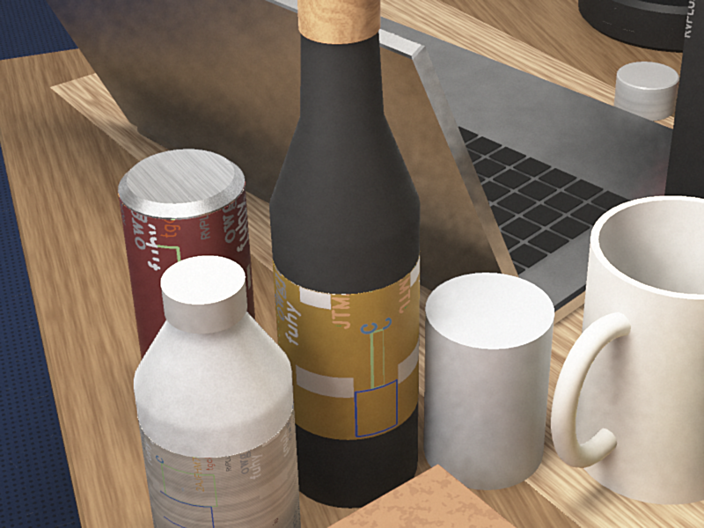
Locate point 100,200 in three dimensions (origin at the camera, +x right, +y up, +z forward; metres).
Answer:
(-0.151, 0.038, 0.804)

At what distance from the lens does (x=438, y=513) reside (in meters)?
0.53

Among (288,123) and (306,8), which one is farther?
(288,123)

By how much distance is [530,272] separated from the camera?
71.0 centimetres

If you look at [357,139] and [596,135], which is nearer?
[357,139]

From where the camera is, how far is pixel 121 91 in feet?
2.71

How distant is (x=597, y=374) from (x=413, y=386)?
0.258 ft

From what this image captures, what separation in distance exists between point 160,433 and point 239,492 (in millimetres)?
38

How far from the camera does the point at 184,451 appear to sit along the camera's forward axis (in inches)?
19.21

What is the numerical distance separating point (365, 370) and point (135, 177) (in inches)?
4.95

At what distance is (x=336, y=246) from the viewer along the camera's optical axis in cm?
50.9

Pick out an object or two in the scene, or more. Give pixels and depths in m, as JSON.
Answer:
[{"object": "bottle", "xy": [348, 267], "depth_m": 0.514}, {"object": "cylinder", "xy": [487, 378], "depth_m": 0.558}]

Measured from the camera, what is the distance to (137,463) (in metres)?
0.61

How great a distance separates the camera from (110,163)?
0.84 metres

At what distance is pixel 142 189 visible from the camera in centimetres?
55.2

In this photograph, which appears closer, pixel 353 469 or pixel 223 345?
pixel 223 345

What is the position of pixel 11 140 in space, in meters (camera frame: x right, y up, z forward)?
(-0.220, 0.080, 0.867)

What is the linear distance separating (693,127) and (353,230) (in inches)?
8.40
